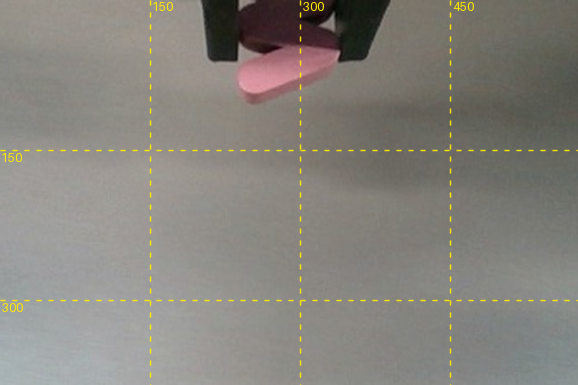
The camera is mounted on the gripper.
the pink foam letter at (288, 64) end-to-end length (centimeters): 2.4
